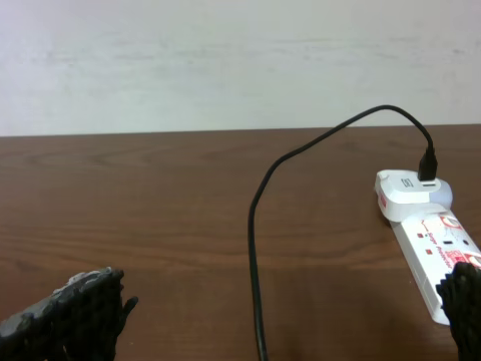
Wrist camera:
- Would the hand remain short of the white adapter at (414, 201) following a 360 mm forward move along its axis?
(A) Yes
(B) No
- B
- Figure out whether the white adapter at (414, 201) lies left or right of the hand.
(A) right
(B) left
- A
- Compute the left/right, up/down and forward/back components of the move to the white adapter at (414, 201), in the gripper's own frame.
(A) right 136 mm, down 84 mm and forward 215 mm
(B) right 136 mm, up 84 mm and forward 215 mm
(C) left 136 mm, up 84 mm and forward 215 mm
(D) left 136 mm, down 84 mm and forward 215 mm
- A
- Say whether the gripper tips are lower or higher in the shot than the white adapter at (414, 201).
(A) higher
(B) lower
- B
